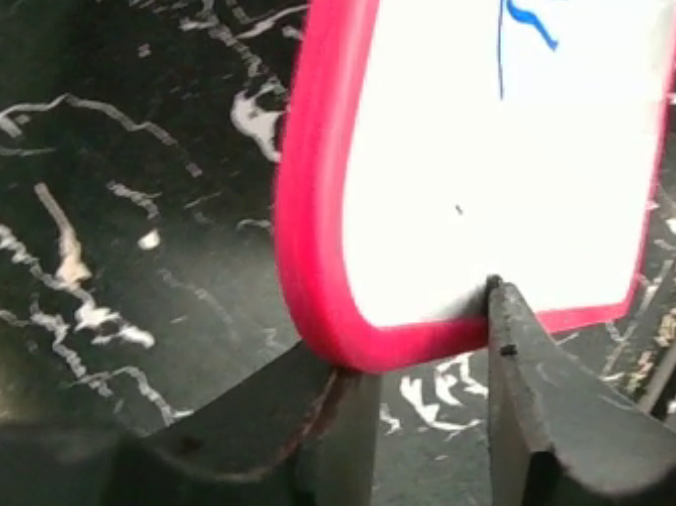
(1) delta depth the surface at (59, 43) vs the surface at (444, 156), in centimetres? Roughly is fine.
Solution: 15
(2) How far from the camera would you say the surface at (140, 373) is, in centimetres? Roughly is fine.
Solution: 28
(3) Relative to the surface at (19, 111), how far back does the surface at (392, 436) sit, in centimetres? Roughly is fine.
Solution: 5
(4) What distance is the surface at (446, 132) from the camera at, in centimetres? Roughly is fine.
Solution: 11
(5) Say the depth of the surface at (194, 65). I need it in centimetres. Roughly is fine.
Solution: 28
